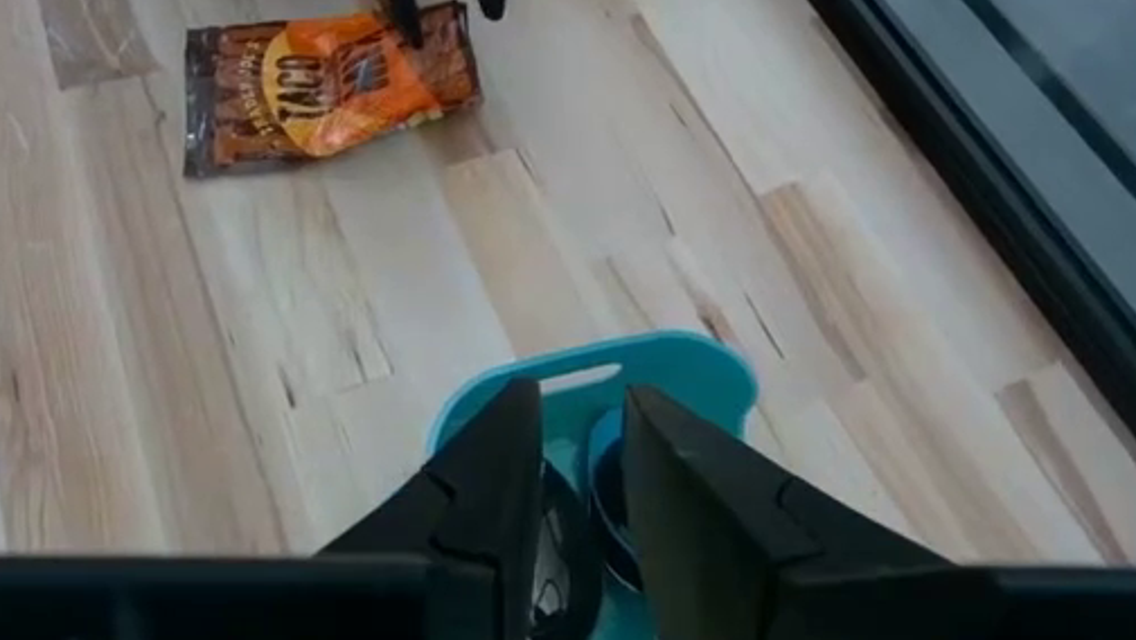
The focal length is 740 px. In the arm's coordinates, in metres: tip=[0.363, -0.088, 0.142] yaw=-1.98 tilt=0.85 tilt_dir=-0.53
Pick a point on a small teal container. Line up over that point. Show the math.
Small teal container: pixel (684, 363)
Going straight down, the gripper lands at: (484, 557)
Gap right in the picture ≈ 0.056 m
Gap up in the picture ≈ 0.052 m
Picture right, in the arm's axes = (cos(yaw), sin(yaw)) = (cos(-1.98), sin(-1.98)) = (-0.398, -0.917)
Picture up, in the arm's axes = (-sin(yaw), cos(yaw)) = (0.917, -0.398)
Move = gap right · picture right + gap up · picture up = 0.056 · (-0.398, -0.917) + 0.052 · (0.917, -0.398) = (0.025, -0.072) m
New position = tip + move = (0.363, -0.088) + (0.025, -0.072) = (0.388, -0.160) m
Length of the move = √(0.025² + (-0.072)²) = 0.076 m
Lined up before the move (within 0.02 m)? 0.076 ≥ 0.02, so no
